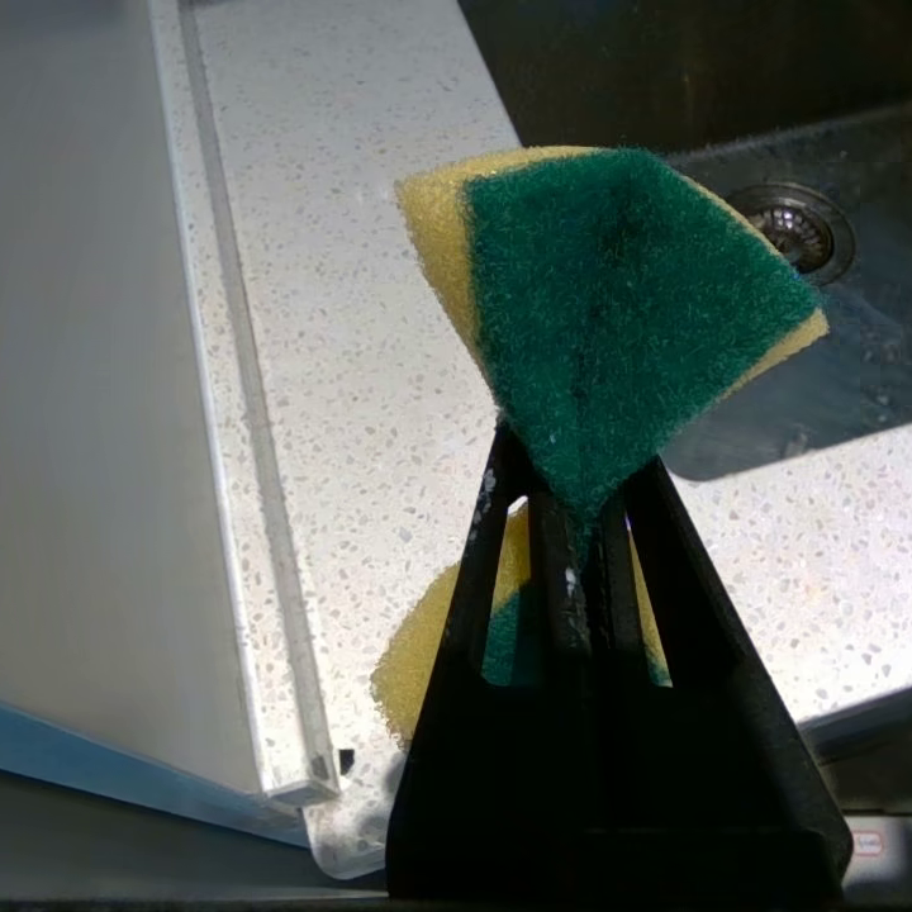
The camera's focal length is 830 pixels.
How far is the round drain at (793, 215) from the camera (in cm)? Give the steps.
Physical size ~ 10.4 cm
Opposite edges: (762, 185), (846, 268)
Size in the image = sqrt((846 - 762)**2 + (268 - 185)**2) = 118 px
Depth = focal length * physical size / size in the image = 830 * 10.4 / 118 = 73.2 cm
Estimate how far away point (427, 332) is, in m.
0.386
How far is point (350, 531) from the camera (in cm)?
33.6
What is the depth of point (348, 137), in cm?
45.8
